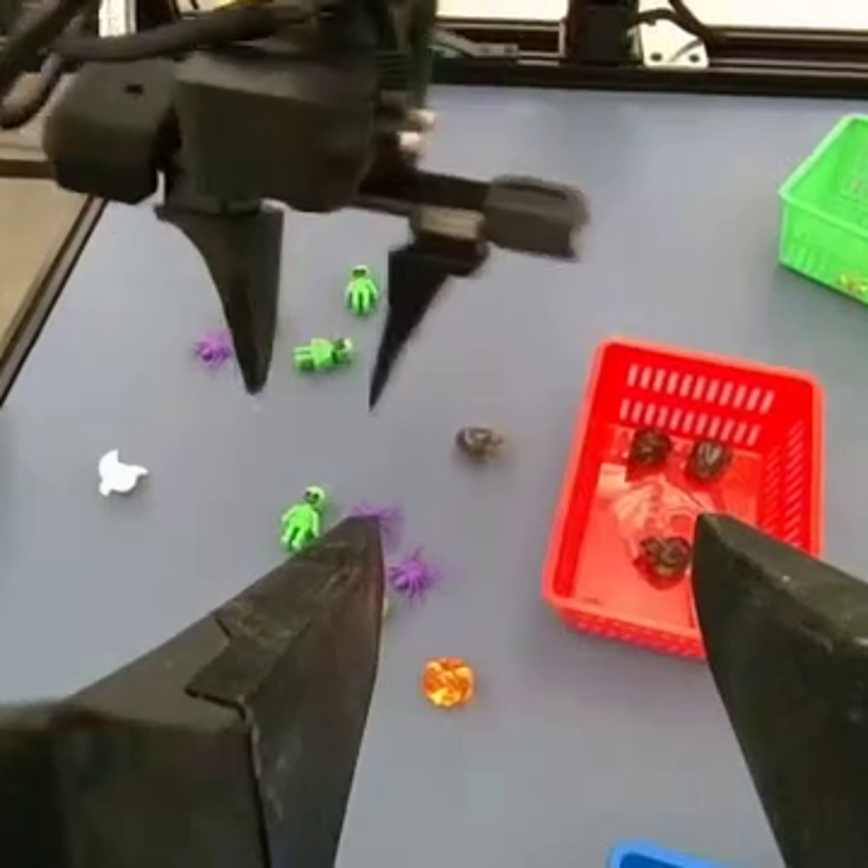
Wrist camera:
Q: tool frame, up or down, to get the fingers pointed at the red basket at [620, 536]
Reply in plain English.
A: It's down.
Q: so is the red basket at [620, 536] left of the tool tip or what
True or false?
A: False.
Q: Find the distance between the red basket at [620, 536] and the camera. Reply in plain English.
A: It's about 404 millimetres away.
